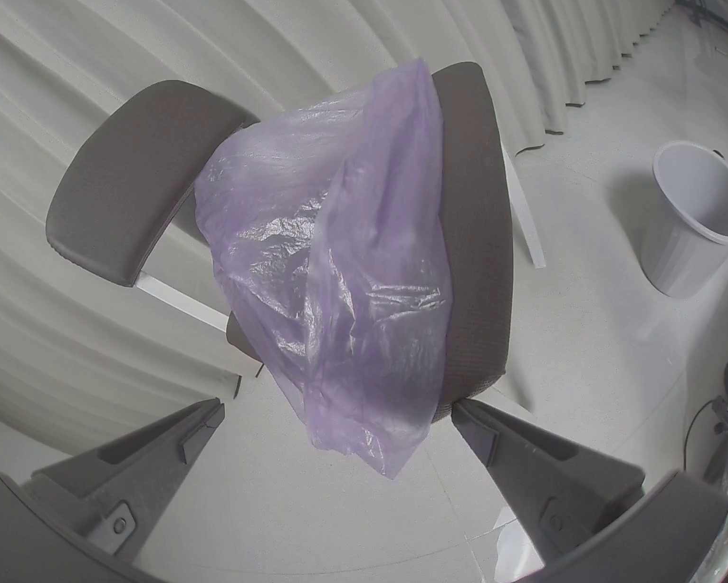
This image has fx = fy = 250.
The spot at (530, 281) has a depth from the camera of 55 cm.
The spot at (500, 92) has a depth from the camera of 55 cm.
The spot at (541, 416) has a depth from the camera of 41 cm.
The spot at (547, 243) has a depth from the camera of 56 cm.
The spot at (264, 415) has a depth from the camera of 80 cm.
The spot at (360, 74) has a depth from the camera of 44 cm.
